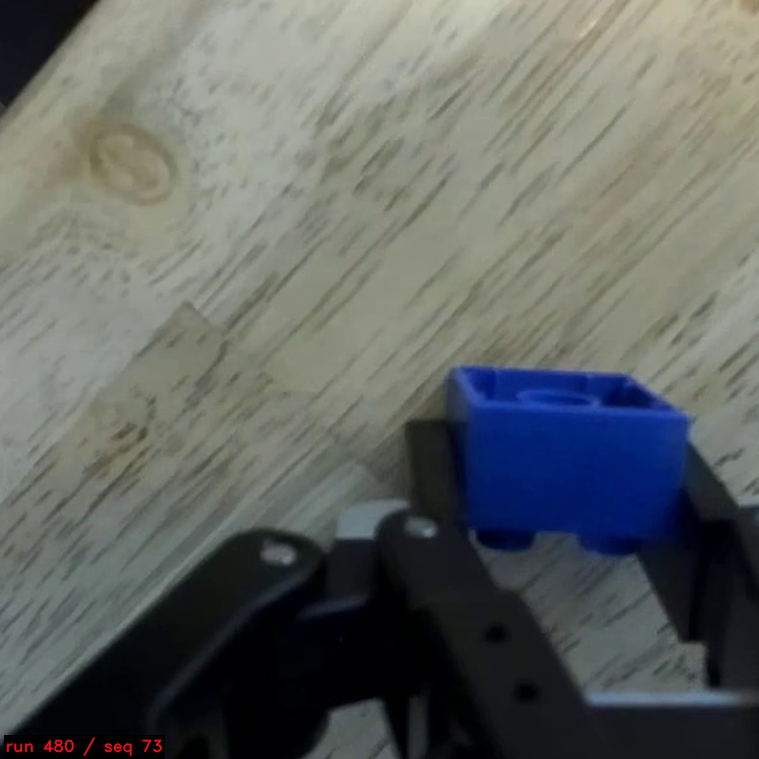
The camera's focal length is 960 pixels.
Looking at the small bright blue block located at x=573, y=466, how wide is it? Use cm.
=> 3.3 centimetres.
